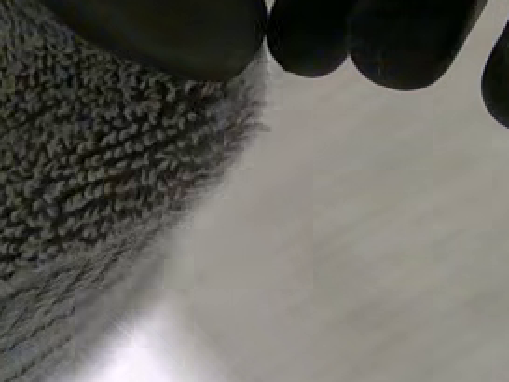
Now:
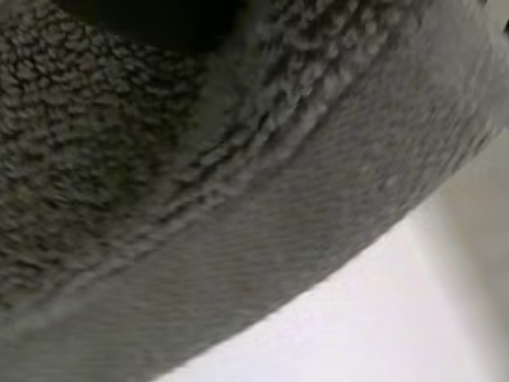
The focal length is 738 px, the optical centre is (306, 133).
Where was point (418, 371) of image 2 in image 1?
out of view
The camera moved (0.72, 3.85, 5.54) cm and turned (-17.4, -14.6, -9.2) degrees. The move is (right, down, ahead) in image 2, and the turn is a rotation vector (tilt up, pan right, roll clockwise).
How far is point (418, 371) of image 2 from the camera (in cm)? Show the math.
In image 1: out of view, so can't triangulate
Depth by eye ≈ 54.5 cm
